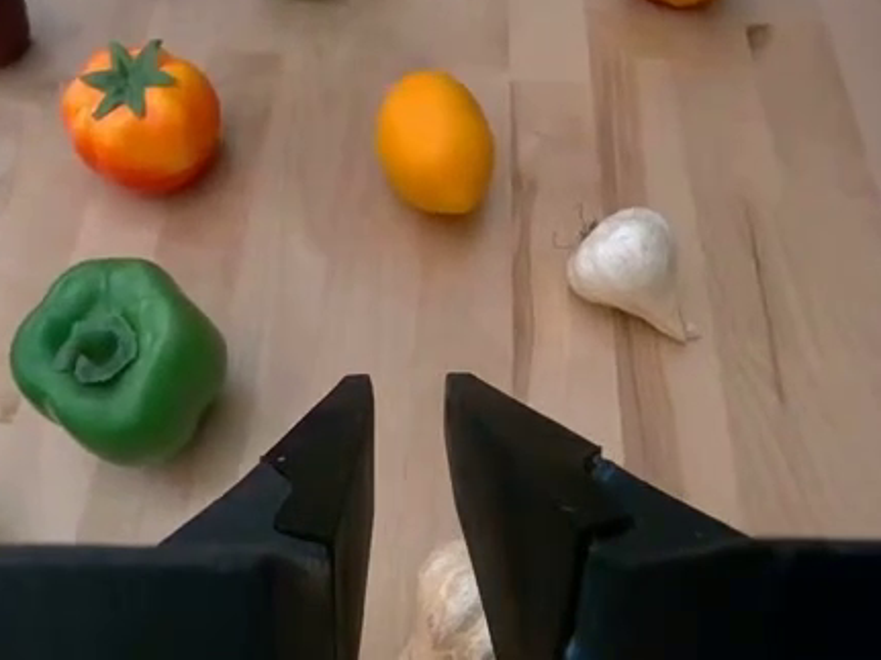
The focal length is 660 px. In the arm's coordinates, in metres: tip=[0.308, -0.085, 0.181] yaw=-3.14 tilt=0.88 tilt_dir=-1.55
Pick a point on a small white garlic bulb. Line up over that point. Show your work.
Small white garlic bulb: pixel (452, 597)
Where the gripper would land: (379, 575)
Offset right in the picture: about 0.029 m
Offset up in the picture: about -0.009 m
Picture right, in the arm's axes = (cos(yaw), sin(yaw)) = (cos(-3.14), sin(-3.14)) = (-1.000, -0.002)
Picture up, in the arm's axes = (-sin(yaw), cos(yaw)) = (0.002, -1.000)
Move = offset right * picture right + offset up * picture up = 0.029 * (-1.000, -0.002) + (-0.009) * (0.002, -1.000) = (-0.029, 0.009) m
New position = tip + move = (0.308, -0.085) + (-0.029, 0.009) = (0.279, -0.076) m
Length of the move = sqrt((-0.029)^2 + 0.009^2) = 0.030 m
Lined up before the move (within 0.02 m)? 0.030 >= 0.02, so no
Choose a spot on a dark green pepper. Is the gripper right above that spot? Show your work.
Dark green pepper: pixel (117, 350)
Where the gripper would land: (379, 575)
Offset right in the picture: about -0.097 m
Offset up in the picture: about 0.069 m
Picture right, in the arm's axes = (cos(yaw), sin(yaw)) = (cos(-3.14), sin(-3.14)) = (-1.000, -0.002)
Picture up, in the arm's axes = (-sin(yaw), cos(yaw)) = (0.002, -1.000)
Move = offset right * picture right + offset up * picture up = -0.097 * (-1.000, -0.002) + 0.069 * (0.002, -1.000) = (0.097, -0.069) m
New position = tip + move = (0.308, -0.085) + (0.097, -0.069) = (0.405, -0.154) m
Length of the move = sqrt(0.097^2 + (-0.069)^2) = 0.119 m
Lined up (within 0.02 m)? 0.119 >= 0.02, so no
